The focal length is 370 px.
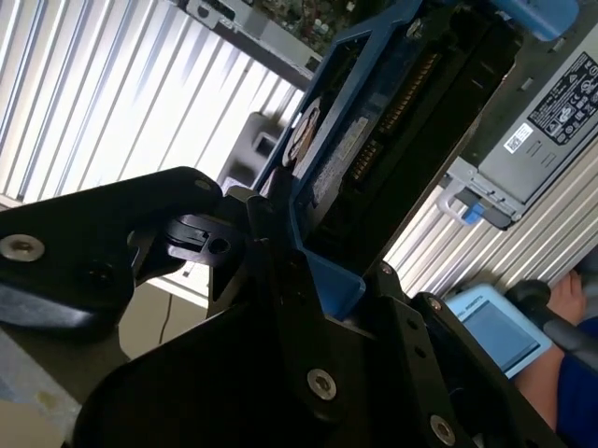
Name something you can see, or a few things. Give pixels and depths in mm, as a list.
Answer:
- disk (341, 158): 122 mm

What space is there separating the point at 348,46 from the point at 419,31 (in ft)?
0.236

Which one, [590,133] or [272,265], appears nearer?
[272,265]

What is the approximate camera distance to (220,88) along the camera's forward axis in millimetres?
454

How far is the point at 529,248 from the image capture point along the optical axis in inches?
22.60

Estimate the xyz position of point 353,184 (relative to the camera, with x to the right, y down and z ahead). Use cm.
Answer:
(1.7, -1.2, 11.4)

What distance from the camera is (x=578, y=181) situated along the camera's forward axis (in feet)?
1.748

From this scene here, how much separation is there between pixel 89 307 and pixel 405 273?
1.815ft

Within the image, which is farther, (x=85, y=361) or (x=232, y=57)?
(x=232, y=57)

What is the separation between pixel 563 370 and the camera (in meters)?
0.789

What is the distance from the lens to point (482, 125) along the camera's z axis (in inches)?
14.34

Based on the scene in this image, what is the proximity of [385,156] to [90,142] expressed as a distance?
47.8 centimetres

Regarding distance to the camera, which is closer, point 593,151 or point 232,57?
point 232,57

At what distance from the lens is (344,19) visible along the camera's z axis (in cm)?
41.6

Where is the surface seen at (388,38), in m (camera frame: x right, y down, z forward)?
(0.032, -0.064, 0.128)

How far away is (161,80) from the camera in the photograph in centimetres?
44.8

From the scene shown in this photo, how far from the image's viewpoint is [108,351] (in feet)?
0.217

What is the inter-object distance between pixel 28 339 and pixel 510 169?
14.86 inches
